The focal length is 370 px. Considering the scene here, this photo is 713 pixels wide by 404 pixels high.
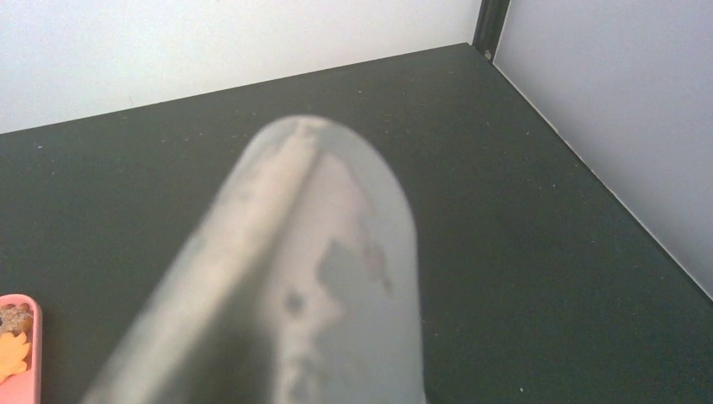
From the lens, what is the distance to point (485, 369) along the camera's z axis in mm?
276

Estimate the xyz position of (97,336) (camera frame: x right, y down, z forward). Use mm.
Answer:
(-215, 113, 305)

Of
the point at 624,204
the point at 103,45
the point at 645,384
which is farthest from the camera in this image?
the point at 103,45

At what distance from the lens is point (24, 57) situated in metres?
0.440

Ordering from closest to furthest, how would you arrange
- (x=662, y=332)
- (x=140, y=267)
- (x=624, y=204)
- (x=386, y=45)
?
1. (x=662, y=332)
2. (x=140, y=267)
3. (x=624, y=204)
4. (x=386, y=45)

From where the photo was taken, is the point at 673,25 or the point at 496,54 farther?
the point at 496,54

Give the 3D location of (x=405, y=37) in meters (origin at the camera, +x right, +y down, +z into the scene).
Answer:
(0.082, -0.257, 0.562)

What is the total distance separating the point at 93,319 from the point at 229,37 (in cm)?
37.3

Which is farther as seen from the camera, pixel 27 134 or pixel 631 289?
pixel 27 134

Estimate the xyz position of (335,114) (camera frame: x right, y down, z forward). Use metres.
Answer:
(-0.021, -0.115, 0.471)

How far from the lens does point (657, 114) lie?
0.358 meters

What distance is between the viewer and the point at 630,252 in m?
0.330

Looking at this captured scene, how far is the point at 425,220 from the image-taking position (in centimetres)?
36.3

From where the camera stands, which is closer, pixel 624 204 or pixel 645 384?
pixel 645 384

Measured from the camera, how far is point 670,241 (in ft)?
1.229

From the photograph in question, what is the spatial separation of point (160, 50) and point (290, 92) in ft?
0.580

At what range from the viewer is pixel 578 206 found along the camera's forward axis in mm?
364

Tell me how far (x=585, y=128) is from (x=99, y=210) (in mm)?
575

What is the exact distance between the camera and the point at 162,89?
0.519 metres

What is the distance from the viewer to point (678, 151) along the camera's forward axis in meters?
0.348

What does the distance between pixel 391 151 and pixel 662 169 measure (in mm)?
277

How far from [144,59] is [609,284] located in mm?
588

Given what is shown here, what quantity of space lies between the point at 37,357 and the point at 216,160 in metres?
0.241
